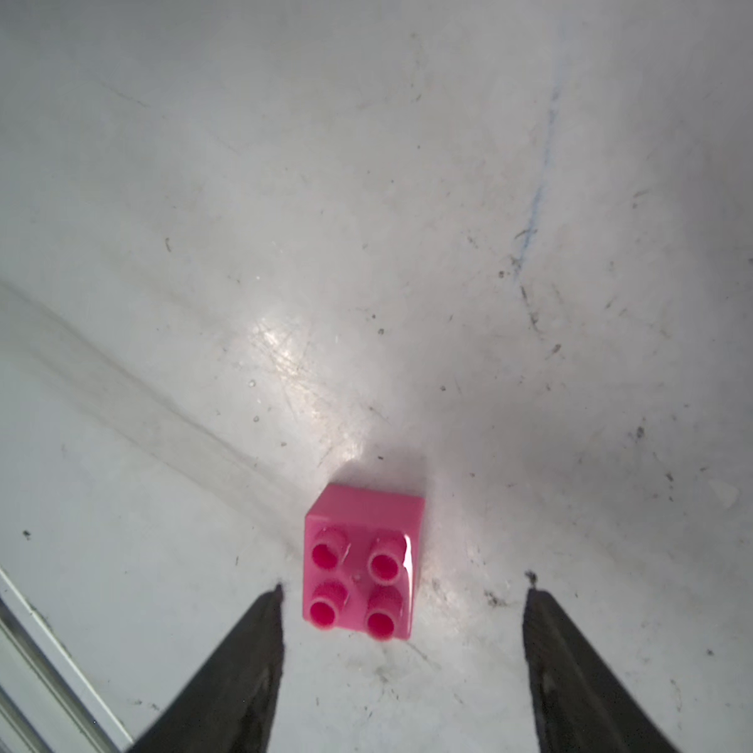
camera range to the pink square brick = 0.114 m
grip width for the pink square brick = 0.031 m
